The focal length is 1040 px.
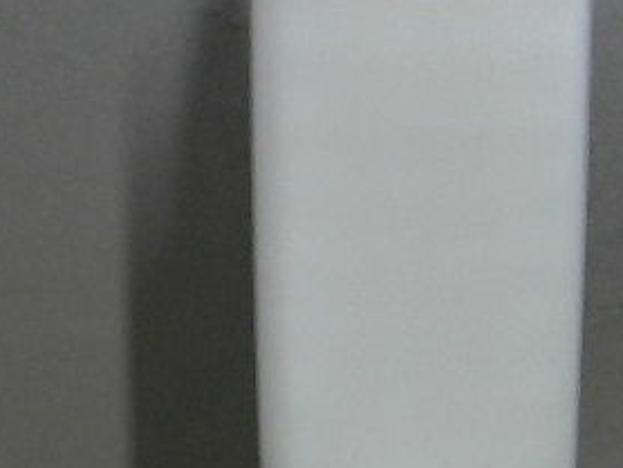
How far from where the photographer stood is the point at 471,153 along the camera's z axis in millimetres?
106

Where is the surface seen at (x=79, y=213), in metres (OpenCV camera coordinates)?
(-0.047, -0.004, 0.213)

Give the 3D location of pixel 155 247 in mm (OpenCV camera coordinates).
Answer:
(-32, 3, 213)

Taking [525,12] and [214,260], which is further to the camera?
[214,260]

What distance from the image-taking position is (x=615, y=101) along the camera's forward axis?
8.39 inches

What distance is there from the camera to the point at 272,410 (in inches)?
4.36

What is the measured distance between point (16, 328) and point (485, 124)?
0.135 m

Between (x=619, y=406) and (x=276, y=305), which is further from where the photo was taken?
(x=619, y=406)

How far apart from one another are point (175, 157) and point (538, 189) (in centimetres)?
11.7

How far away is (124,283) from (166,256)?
0.010 meters

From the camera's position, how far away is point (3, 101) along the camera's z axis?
0.700 feet

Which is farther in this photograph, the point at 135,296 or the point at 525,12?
the point at 135,296

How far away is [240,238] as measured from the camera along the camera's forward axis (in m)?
0.213

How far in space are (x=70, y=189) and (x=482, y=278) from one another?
0.415 feet

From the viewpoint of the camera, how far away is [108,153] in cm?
21.3

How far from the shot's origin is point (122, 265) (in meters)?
0.212

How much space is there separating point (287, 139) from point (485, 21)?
0.023m

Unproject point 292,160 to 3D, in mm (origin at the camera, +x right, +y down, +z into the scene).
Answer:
(-2, -8, 108)

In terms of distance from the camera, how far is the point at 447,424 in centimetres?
10.6

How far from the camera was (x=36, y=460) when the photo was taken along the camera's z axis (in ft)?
0.694

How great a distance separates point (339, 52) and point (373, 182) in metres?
0.014
